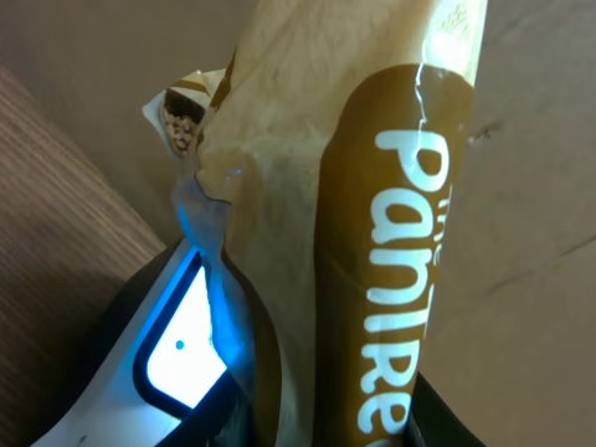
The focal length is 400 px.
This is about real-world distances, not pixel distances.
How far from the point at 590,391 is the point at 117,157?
1.263ft

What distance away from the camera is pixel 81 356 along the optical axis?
0.215m

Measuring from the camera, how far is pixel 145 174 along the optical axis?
0.300 metres

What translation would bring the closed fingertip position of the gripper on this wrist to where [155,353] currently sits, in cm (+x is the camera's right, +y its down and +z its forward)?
(-6.4, 1.8, 7.4)

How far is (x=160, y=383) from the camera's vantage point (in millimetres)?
166

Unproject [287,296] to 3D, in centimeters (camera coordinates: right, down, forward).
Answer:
(-0.2, 1.2, 6.9)

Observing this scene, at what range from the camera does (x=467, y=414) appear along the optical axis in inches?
12.28

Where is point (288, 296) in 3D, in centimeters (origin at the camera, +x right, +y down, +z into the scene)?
(-0.1, 1.2, 6.9)

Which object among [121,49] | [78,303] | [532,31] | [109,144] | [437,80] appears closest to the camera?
[437,80]

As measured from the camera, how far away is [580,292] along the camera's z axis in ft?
0.827

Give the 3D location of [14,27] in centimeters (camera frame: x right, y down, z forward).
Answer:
(-19.0, -13.2, 28.3)

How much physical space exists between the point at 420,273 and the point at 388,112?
0.025 meters

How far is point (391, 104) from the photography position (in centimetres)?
6.0

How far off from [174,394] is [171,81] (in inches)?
7.62

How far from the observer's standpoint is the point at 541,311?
0.264 m

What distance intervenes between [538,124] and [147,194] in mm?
265

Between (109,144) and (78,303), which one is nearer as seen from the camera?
(78,303)

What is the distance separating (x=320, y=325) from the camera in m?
0.066

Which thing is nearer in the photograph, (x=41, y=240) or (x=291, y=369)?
(x=291, y=369)

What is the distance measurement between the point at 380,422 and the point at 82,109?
0.304 meters

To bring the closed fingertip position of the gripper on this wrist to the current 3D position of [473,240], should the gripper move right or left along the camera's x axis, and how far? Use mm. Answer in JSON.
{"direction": "right", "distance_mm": 109}

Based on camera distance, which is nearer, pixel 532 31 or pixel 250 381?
pixel 250 381

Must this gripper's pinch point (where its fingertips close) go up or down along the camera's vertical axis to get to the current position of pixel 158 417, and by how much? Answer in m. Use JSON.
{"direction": "down", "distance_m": 0.042}

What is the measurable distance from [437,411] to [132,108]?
280 mm

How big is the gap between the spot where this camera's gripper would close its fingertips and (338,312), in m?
0.037

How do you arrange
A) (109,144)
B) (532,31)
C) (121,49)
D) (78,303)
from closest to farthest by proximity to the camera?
(532,31) → (78,303) → (121,49) → (109,144)

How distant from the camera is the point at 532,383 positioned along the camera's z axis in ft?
0.941
